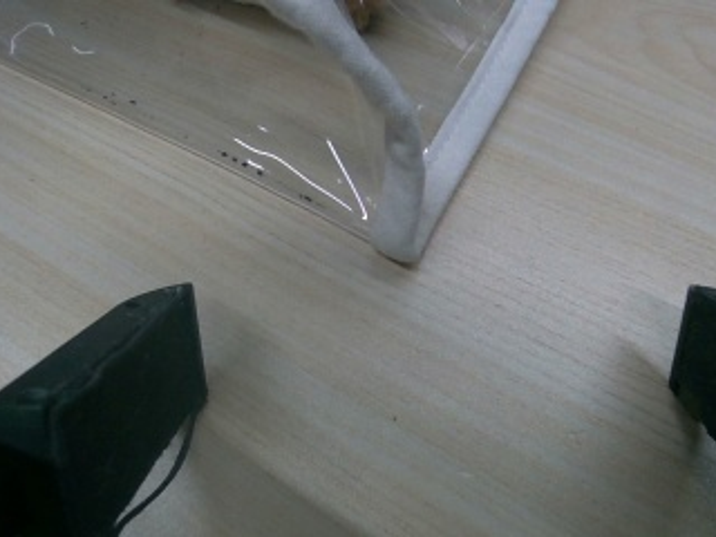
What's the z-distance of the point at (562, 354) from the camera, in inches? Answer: 3.8 in.
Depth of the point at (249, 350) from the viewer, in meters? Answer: 0.102 m.
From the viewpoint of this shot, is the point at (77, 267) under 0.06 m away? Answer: Nope.
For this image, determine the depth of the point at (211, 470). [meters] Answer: 0.092 m.
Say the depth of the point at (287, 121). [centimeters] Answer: 12.9 cm.
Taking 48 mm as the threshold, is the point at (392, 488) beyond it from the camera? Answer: Yep.
